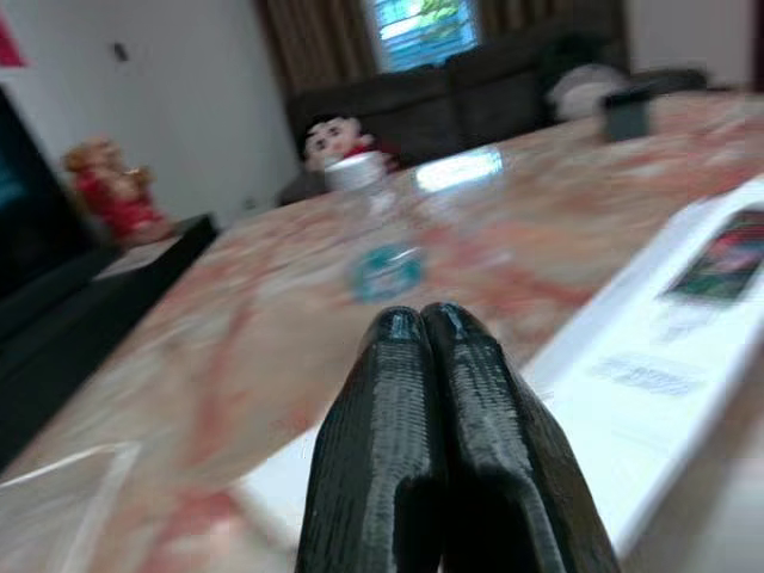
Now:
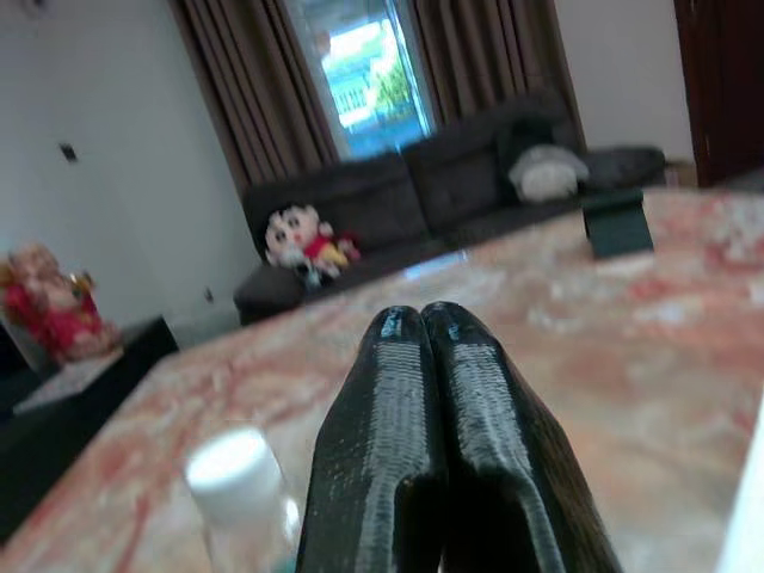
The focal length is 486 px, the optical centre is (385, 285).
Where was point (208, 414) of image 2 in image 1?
[281, 246]
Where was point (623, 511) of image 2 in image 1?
[580, 262]
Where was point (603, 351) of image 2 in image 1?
[593, 194]
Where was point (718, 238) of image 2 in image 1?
[711, 124]
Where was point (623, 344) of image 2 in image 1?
[609, 189]
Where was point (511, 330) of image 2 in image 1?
[525, 186]
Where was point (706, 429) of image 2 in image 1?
[648, 225]
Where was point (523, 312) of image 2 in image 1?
[537, 176]
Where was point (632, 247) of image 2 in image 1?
[641, 133]
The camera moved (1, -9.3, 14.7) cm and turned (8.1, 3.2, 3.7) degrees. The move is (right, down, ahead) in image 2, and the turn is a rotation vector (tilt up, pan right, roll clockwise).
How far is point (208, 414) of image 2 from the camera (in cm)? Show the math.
Same point in image 1: (281, 246)
Lens distortion: small
Without the rotation = (281, 246) rotated by (-8.1, -3.2, -3.7) degrees = (252, 323)
Parallax in y = 323 - 414 = -91 px
Pixels from centre = 323 - 285 = 38 px
Depth = (focal length * move down - pixels from centre * move ahead) / parallax = (486 * (-9.3) - 38 * 14.7) / (-91) = (-4519.8 - 558.6) / (-91) = -5078.4 / (-91) = 55.8 cm
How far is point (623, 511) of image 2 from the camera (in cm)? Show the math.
Same point in image 1: (580, 262)
Lens distortion: small
Without the rotation = (580, 262) rotated by (-8.1, -3.2, -3.7) degrees = (550, 319)
Parallax in y = 319 - 511 = -192 px
Pixels from centre = 319 - 285 = 34 px
Depth = (focal length * move down - pixels from centre * move ahead) / parallax = (486 * (-9.3) - 34 * 14.7) / (-192) = (-4519.8 - 499.8) / (-192) = -5019.6 / (-192) = 26.1 cm
